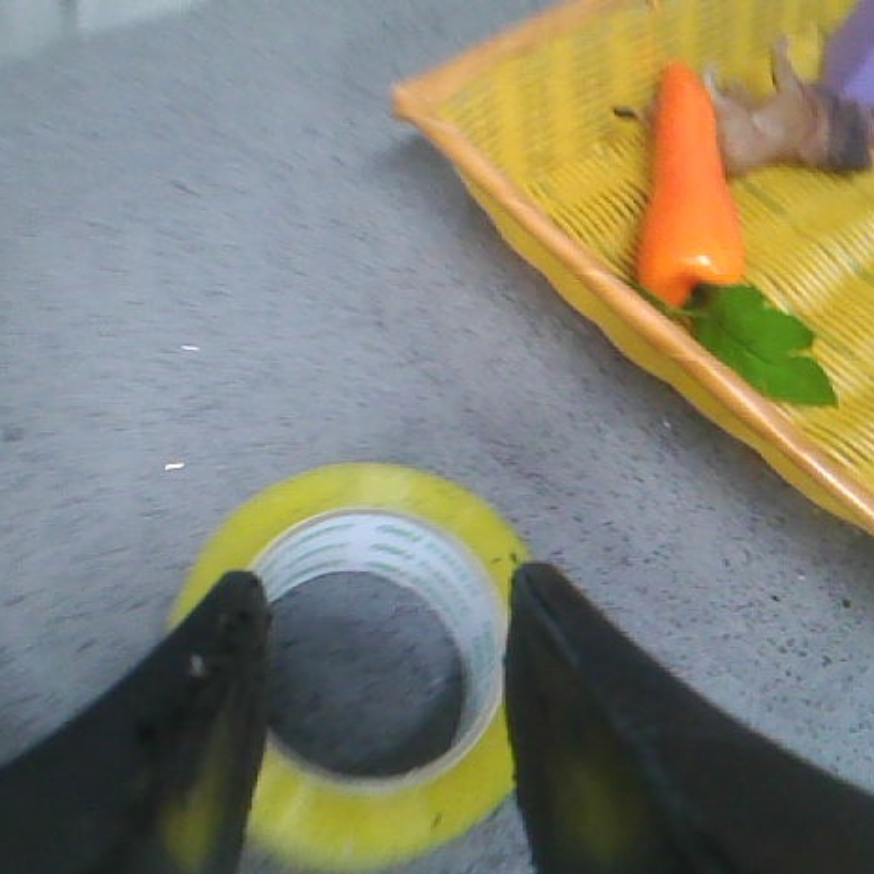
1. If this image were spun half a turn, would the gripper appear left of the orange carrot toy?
no
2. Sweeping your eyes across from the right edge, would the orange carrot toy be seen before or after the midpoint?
before
